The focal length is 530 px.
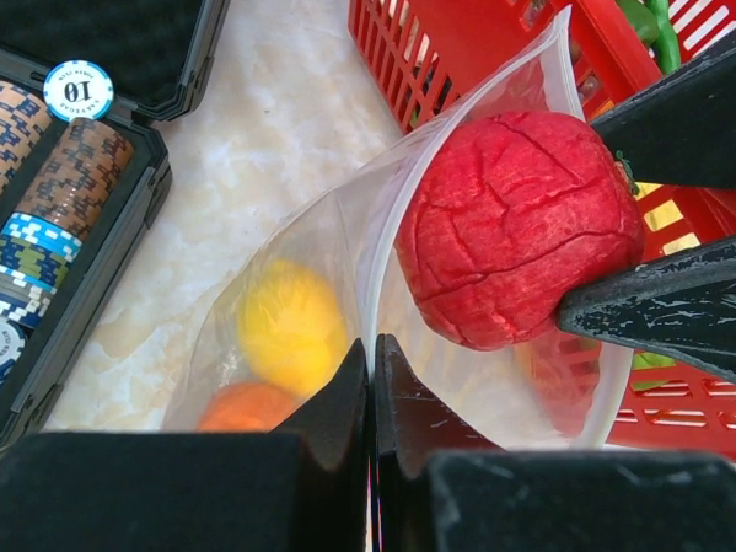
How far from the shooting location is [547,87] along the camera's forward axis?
16.8cm

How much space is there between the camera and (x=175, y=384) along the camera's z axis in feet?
1.120

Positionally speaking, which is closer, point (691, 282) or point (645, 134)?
point (691, 282)

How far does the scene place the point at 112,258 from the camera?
1.045ft

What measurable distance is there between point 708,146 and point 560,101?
45 millimetres

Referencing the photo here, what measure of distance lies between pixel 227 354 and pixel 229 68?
0.776 feet

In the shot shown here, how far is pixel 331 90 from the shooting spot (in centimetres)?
44.3

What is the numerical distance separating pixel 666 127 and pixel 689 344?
0.067 meters

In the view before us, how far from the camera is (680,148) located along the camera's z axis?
0.515 feet

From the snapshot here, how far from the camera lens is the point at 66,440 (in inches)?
1.33

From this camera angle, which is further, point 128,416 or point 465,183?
point 128,416

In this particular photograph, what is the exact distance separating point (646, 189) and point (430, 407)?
16.3 centimetres

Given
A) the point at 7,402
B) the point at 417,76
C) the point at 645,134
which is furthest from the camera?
the point at 417,76

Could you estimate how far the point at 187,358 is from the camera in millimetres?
348

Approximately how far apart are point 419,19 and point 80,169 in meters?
0.221

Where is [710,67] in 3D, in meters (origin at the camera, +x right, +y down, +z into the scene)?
(0.090, -0.055, 0.137)

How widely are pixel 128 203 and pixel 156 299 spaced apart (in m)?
0.069

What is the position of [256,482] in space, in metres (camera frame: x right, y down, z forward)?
(-0.007, 0.012, 0.032)

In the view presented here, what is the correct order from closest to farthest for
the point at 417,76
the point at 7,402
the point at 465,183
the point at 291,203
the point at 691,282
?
the point at 691,282, the point at 465,183, the point at 7,402, the point at 417,76, the point at 291,203

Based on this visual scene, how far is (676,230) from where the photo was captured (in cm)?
20.7

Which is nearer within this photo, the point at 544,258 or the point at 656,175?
the point at 544,258

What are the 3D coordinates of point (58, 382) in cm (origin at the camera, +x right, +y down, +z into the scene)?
(-18.0, 6.2, 30.8)

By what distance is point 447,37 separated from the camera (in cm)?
31.2
